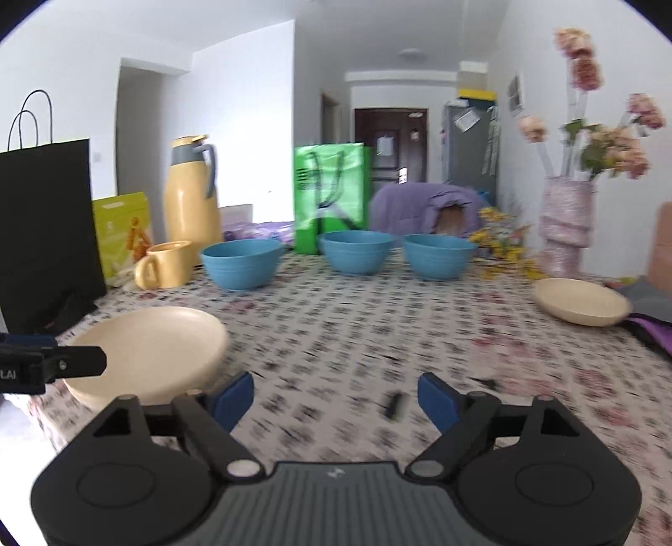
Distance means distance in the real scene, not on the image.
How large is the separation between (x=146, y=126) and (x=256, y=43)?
181.8cm

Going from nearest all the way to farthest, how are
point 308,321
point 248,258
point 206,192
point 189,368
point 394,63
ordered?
point 189,368, point 308,321, point 248,258, point 206,192, point 394,63

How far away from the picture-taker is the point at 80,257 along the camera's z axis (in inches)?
17.49

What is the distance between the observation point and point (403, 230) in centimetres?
130.6

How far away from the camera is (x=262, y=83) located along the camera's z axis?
2522 millimetres

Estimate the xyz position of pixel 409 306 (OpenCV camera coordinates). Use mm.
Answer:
(109, 4, 464)

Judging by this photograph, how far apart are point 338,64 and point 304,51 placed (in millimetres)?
1244

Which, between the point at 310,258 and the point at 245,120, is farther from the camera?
the point at 245,120

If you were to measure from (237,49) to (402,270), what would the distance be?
11.260 feet

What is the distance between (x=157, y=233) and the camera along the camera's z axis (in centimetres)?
355.0

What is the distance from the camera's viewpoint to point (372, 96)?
4.21 m

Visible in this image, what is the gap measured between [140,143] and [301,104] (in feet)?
7.46

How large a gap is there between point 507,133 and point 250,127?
2.49 m

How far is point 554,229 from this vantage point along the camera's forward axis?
0.56m

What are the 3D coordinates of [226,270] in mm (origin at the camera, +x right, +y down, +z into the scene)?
(-179, -54, 482)

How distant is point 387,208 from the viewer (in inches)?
52.01

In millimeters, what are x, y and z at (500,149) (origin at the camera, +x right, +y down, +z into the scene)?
(1632, -1548, 2543)

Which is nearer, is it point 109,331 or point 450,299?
point 109,331

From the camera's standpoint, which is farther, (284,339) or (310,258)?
(310,258)

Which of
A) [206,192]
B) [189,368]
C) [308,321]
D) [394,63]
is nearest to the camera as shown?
[189,368]

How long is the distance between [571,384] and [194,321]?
1.458 feet

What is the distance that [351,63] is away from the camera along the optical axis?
135.54 inches

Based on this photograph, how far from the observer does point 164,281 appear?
1.792 ft
